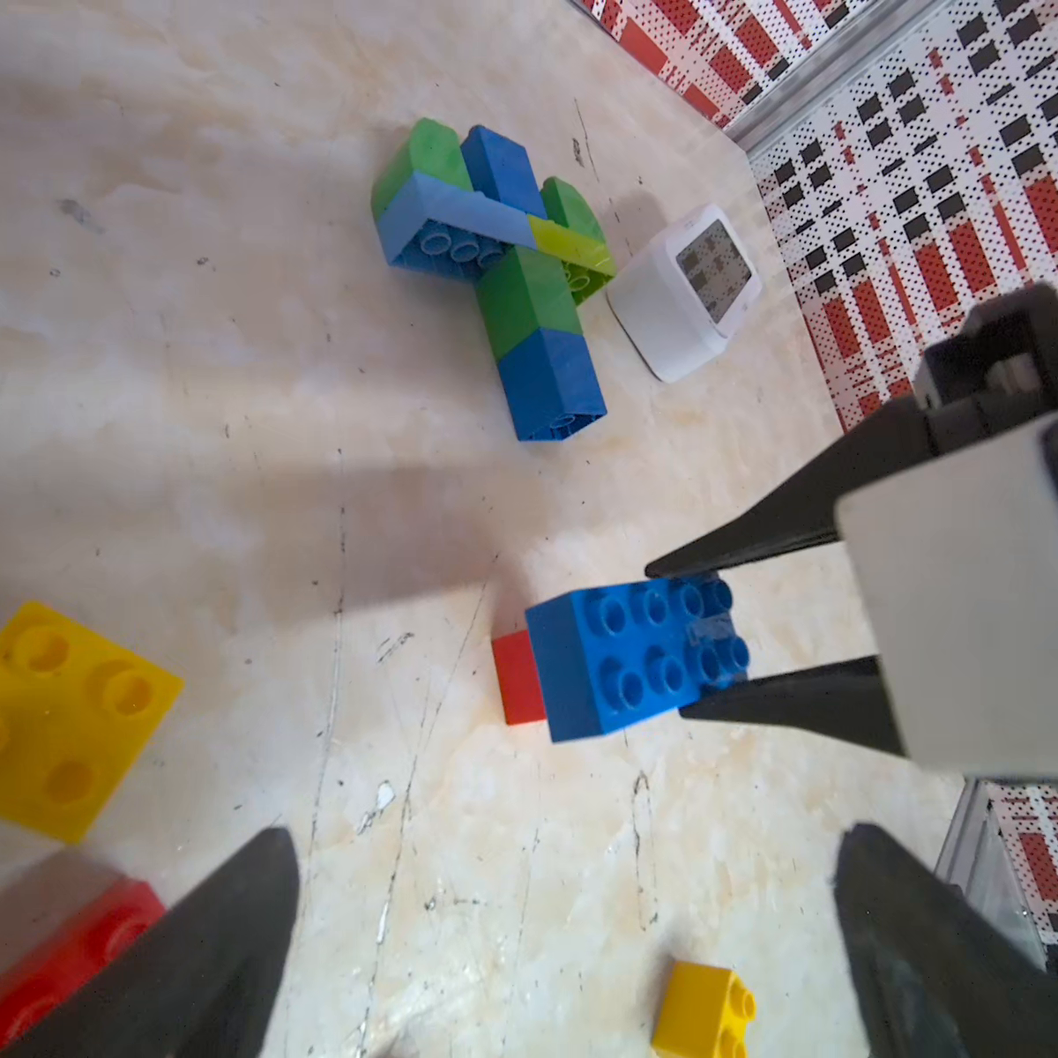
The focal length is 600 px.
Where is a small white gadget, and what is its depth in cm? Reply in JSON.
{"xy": [687, 294], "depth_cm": 35.4}
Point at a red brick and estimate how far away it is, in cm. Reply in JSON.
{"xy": [516, 678], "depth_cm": 22.8}
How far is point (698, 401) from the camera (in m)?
0.428
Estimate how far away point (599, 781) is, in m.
0.255
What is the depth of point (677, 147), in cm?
55.4
